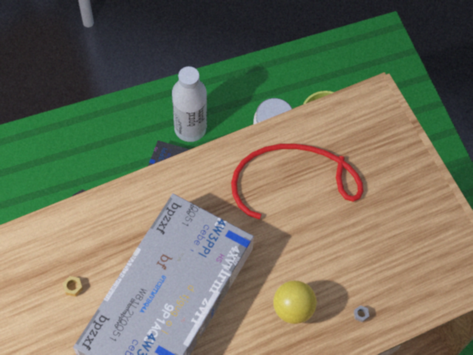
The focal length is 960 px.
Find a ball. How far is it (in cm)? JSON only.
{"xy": [295, 302], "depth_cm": 86.8}
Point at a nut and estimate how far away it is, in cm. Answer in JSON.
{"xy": [358, 316], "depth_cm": 89.8}
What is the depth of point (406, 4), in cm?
260.7
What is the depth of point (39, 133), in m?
1.55
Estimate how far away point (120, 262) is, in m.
0.92
